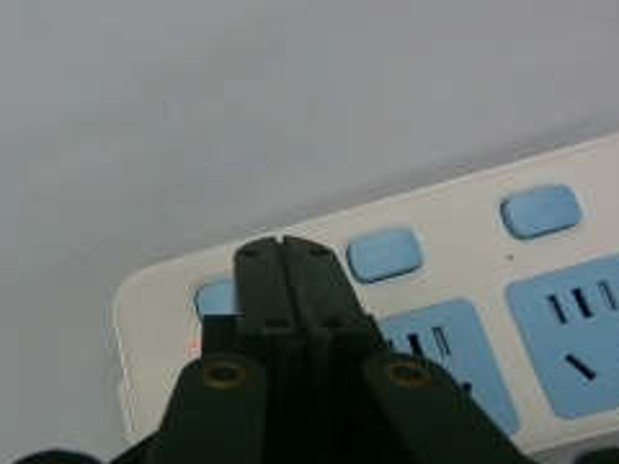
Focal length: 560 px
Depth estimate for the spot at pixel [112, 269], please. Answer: Somewhere near 18.1cm.
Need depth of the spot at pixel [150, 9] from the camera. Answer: Roughly 21.6cm from the viewpoint.
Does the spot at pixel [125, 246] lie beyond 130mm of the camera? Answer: yep
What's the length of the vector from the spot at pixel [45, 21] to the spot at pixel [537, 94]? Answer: Around 18.8cm.
